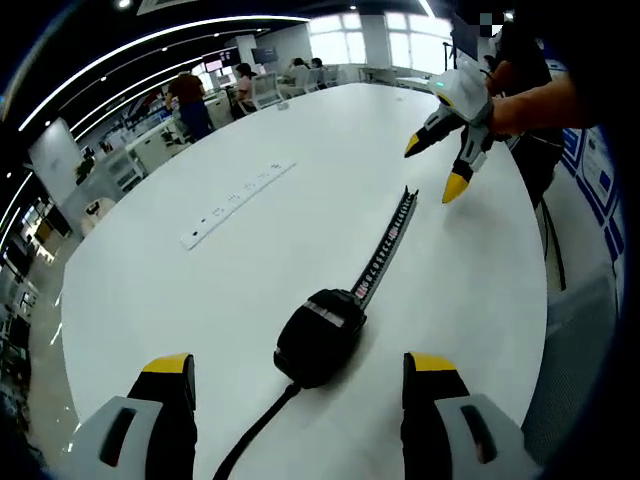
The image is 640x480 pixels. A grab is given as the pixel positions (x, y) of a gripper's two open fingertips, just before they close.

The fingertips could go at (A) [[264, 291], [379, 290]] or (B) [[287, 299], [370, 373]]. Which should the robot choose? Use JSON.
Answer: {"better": "B", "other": "slips"}

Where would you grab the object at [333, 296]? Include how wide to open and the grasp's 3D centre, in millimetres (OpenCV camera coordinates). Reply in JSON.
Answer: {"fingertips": [[258, 342], [384, 340]], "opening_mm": 89, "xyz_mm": [9, 62, 136]}

